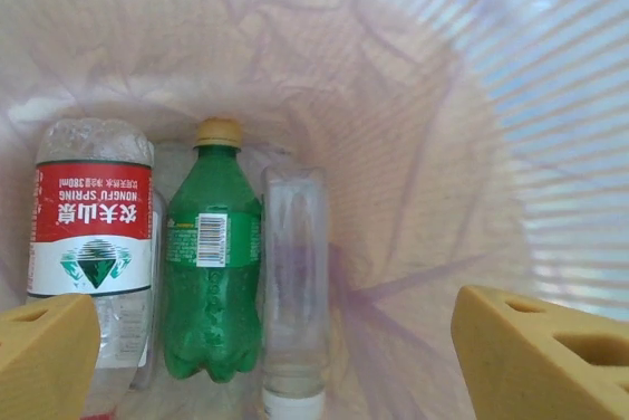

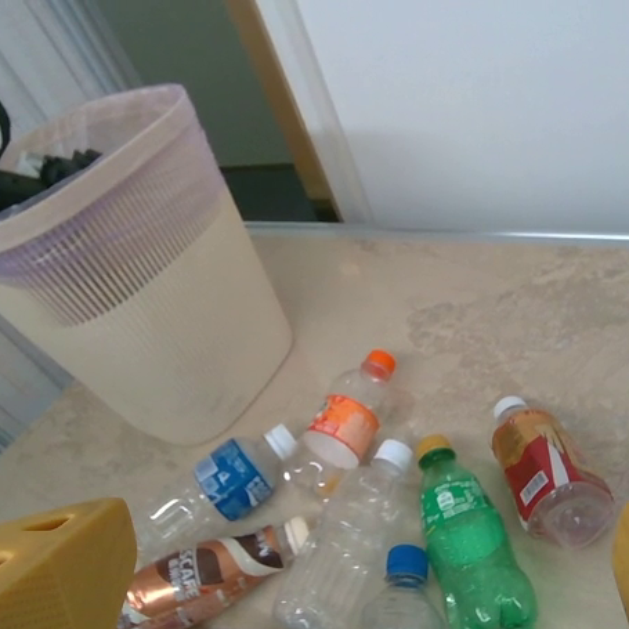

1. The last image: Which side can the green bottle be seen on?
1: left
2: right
2
